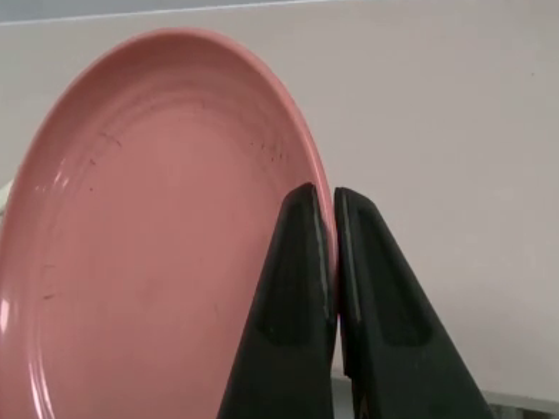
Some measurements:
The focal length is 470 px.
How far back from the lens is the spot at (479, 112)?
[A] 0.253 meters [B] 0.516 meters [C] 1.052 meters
B
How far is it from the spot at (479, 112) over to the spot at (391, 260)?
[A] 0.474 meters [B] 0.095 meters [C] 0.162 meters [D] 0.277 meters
A
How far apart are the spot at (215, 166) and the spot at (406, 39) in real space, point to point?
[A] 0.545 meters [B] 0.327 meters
A
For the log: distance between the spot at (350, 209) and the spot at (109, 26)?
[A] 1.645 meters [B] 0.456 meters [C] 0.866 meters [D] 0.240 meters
C
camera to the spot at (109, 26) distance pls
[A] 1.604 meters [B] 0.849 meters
B
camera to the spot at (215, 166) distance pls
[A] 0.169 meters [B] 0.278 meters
A
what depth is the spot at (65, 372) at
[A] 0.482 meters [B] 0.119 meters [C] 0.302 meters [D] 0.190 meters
D
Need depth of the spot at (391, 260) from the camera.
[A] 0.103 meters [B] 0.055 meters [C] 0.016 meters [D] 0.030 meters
A
